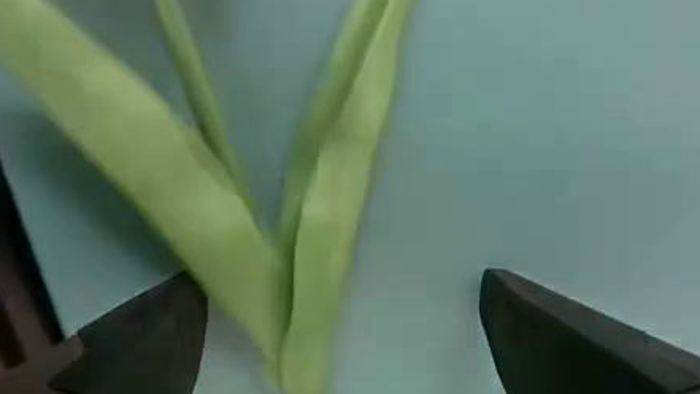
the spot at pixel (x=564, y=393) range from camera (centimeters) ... 8.1
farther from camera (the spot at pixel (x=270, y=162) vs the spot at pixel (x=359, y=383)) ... spot at pixel (x=359, y=383)
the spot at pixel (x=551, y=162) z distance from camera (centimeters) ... 11.0
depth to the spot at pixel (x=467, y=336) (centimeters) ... 13.0
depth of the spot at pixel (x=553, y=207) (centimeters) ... 11.4
